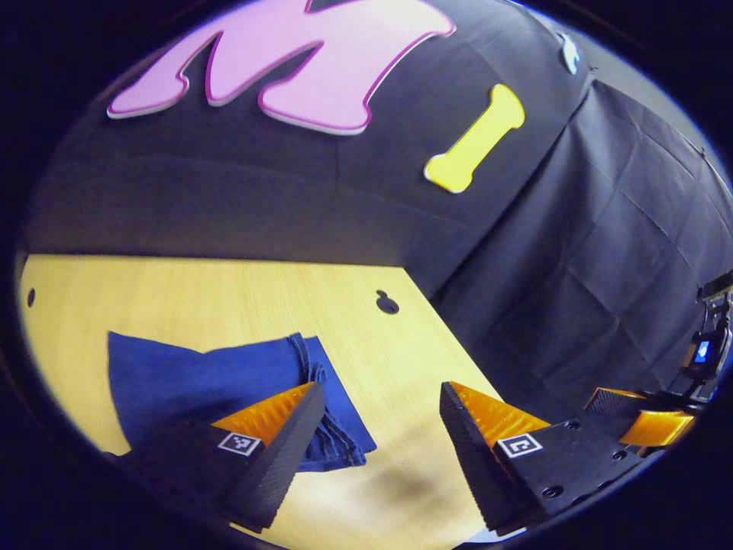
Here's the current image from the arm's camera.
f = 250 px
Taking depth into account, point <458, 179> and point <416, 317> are 35.4 cm apart.
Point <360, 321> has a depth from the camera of 46.9 cm.
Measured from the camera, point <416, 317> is 54.9 cm away.
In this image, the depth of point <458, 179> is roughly 41.6 cm.
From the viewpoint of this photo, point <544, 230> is 55.1 cm away.
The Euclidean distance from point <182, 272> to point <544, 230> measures 87.7 cm.
